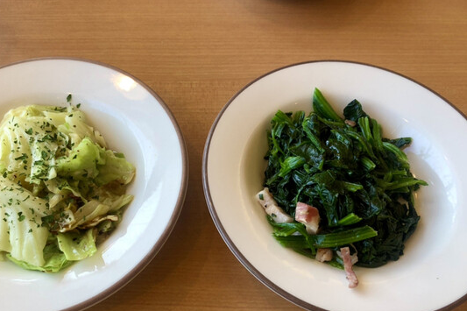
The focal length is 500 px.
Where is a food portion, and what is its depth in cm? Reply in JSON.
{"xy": [339, 187], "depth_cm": 35.7}
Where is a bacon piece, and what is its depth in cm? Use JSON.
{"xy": [349, 266], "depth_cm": 33.8}
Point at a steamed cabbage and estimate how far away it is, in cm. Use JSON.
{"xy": [40, 188], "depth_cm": 37.2}
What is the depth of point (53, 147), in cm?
38.0
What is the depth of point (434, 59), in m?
0.47
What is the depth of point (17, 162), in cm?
37.4
